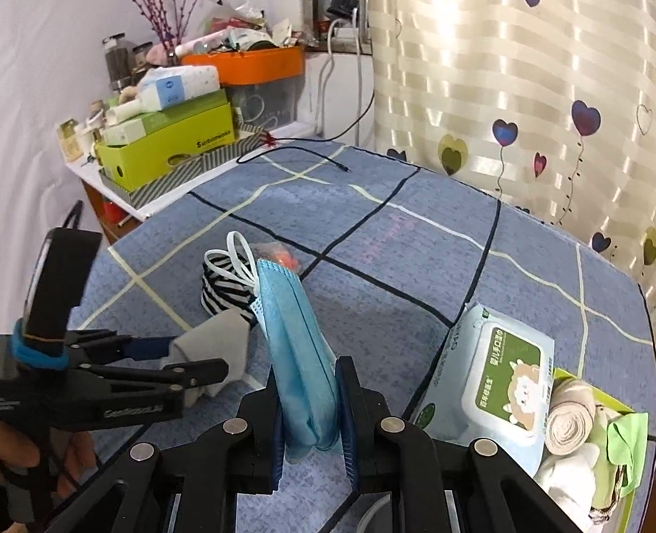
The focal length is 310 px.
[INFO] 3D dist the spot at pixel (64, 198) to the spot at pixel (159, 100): 73 cm
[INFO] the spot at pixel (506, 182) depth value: 47 cm
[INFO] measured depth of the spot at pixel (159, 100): 42 cm
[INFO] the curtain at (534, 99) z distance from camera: 37 cm
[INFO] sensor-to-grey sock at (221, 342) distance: 23 cm
